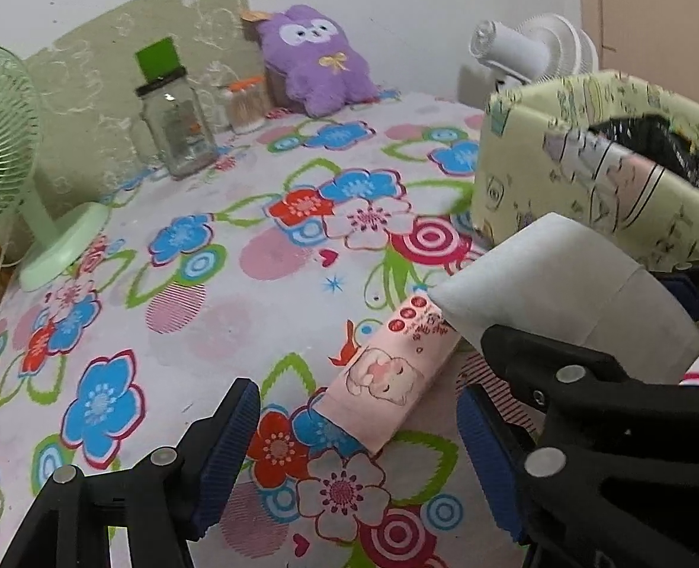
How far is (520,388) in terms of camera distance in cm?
9.0

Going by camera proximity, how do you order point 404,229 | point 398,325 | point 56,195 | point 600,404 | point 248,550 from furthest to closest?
point 56,195 > point 404,229 > point 398,325 > point 248,550 > point 600,404

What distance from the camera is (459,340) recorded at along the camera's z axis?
178 millimetres

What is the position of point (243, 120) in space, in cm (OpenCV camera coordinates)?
(-16.3, -25.1, 50.3)

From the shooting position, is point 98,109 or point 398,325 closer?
point 398,325

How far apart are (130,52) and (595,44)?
4.175 feet

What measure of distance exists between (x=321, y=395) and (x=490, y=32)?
728 mm

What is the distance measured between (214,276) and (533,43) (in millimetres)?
762

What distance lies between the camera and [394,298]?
0.710 ft

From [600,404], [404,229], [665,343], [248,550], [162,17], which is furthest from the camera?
[162,17]

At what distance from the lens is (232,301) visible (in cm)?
24.5

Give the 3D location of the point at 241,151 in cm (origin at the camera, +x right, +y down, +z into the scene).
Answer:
(-14.6, -18.0, 45.7)

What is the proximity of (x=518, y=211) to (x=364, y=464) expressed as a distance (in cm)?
15.3

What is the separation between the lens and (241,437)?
0.097 m

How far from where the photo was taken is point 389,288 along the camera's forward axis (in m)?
0.224

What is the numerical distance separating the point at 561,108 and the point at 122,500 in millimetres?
280

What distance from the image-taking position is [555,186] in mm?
151

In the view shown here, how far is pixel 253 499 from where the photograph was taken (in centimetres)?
14.5

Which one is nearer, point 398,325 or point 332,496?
point 332,496

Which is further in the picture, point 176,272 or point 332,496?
point 176,272

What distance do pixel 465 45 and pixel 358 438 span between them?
2.916 ft

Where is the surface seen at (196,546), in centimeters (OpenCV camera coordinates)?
(-7.3, 12.4, 12.9)

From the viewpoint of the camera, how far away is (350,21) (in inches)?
21.92
